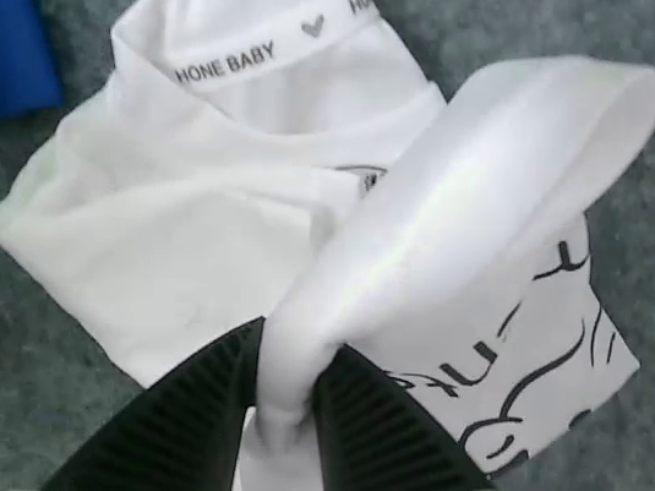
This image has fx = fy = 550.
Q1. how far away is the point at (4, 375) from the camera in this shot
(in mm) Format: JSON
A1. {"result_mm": 188}

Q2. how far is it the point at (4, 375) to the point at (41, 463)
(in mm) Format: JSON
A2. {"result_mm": 38}

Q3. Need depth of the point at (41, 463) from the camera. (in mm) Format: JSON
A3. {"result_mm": 200}

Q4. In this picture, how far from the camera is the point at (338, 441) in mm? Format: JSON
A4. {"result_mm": 96}

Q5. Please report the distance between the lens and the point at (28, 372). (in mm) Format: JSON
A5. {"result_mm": 188}

